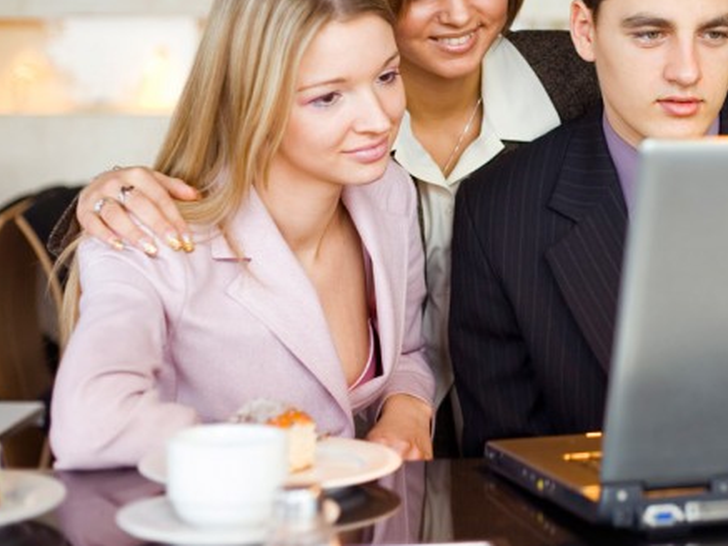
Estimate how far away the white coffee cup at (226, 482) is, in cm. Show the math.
Endpoints: (165, 472), (288, 472)
True span ≈ 8.4 cm
Span in the image = 288 - 165 = 123 px
Focal length ≈ 2760 px
Depth = focal length · true span / span in the image = 2760 · 8.4 / 123 = 188.5 cm
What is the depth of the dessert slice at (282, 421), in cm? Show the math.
Endpoints: (240, 407), (312, 467)
True span ≈ 6.9 cm
Span in the image = √((312 - 240)² + (467 - 407)²) = 94 px
Depth = focal length · true span / span in the image = 2760 · 6.9 / 94 = 202.6 cm
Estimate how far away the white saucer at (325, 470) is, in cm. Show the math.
Endpoints: (137, 464), (404, 462)
True span ≈ 19.8 cm
Span in the image = √((404 - 137)² + (464 - 462)²) = 267 px
Depth = focal length · true span / span in the image = 2760 · 19.8 / 267 = 204.7 cm
